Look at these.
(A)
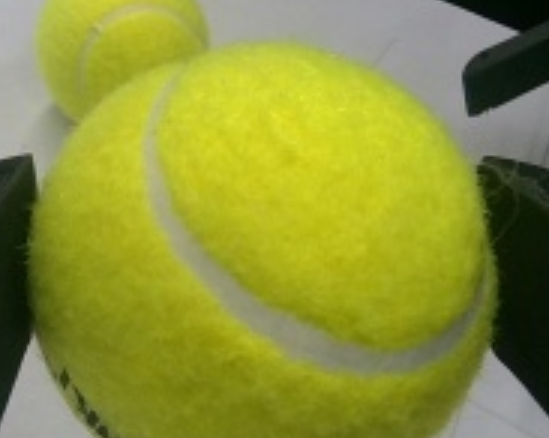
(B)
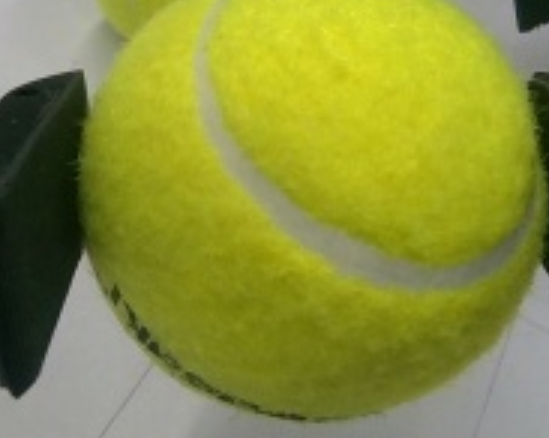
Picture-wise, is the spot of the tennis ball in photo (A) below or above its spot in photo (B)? below
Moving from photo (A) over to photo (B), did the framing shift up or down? down
